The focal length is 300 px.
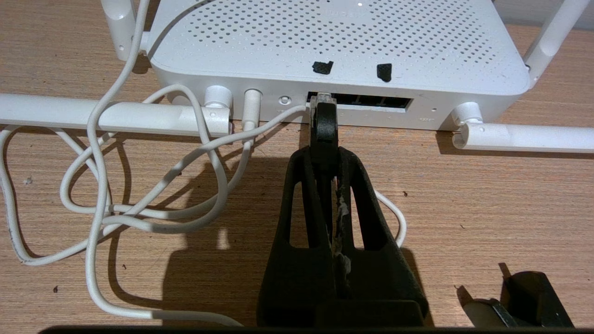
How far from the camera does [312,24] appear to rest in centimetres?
15.5

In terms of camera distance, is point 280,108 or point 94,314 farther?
point 280,108

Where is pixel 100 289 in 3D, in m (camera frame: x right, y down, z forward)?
(-0.079, 0.047, 0.120)

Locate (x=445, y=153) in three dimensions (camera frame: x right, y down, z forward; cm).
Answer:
(8.3, -1.0, 16.8)

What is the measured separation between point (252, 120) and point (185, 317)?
0.085 m

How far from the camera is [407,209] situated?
15.0 centimetres

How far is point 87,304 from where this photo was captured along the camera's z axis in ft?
0.385

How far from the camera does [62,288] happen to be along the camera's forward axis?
119mm

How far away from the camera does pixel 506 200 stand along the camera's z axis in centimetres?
15.8

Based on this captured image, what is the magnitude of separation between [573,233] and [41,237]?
252 millimetres

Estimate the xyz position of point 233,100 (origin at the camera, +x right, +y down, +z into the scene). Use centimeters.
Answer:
(-3.2, -3.5, 15.0)

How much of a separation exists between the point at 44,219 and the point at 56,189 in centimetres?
1.4

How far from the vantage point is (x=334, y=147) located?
4.55 inches

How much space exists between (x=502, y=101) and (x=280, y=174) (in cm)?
11.9

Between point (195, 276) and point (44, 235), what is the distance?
6.7 cm

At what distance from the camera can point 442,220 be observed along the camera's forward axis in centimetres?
14.9

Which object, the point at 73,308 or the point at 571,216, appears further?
the point at 571,216

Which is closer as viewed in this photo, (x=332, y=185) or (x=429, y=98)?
(x=332, y=185)

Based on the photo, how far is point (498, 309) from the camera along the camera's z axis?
0.113 metres

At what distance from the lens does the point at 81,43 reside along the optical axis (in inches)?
7.19

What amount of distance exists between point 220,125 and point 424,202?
0.351 ft
